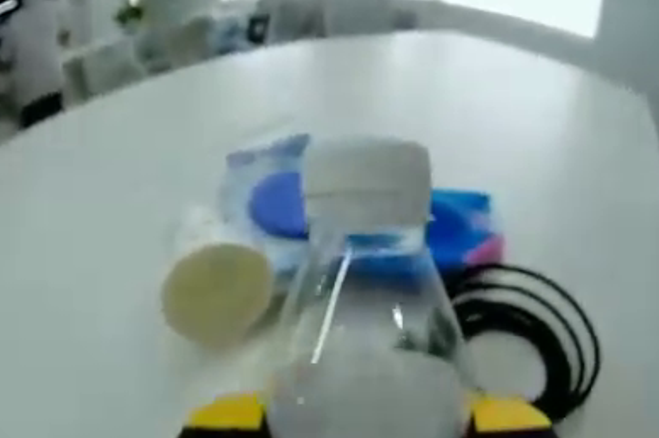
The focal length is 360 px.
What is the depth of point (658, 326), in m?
0.233
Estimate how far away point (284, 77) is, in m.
0.730
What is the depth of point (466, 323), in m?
0.233
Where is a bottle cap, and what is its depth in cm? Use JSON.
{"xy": [366, 182], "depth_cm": 7.8}
